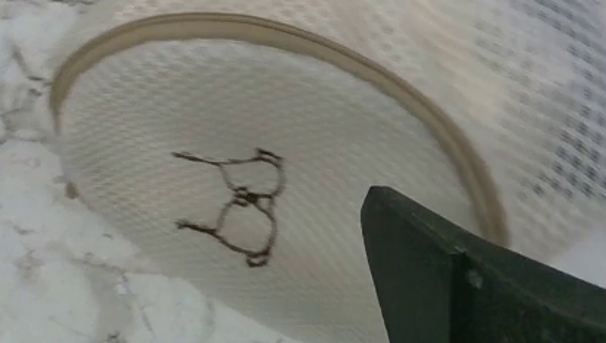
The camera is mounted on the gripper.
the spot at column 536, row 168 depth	192 mm
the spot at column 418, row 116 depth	168 mm
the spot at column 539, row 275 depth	100 mm
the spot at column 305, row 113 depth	181 mm
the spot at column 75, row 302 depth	311 mm
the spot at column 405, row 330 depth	128 mm
